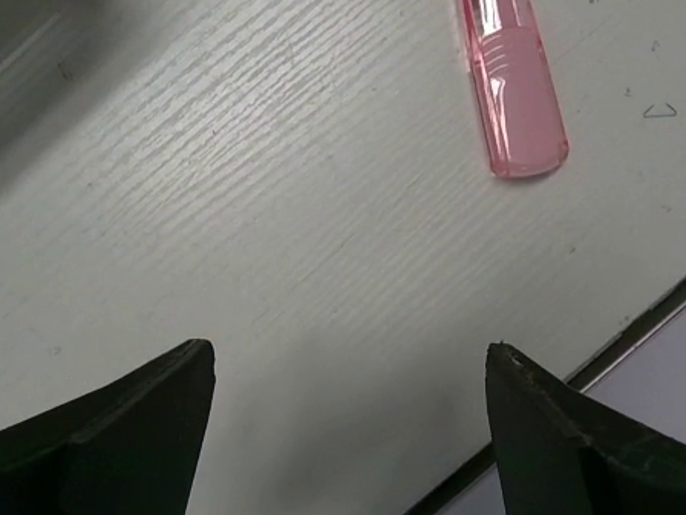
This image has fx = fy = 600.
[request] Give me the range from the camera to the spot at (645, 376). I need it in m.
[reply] 0.220 metres
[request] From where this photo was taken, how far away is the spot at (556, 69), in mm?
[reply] 215 millimetres
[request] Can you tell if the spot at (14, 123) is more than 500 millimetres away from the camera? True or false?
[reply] False
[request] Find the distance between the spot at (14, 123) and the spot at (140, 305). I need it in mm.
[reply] 77 millimetres
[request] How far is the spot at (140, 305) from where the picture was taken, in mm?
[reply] 220 millimetres
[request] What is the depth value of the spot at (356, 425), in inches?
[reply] 8.8 inches
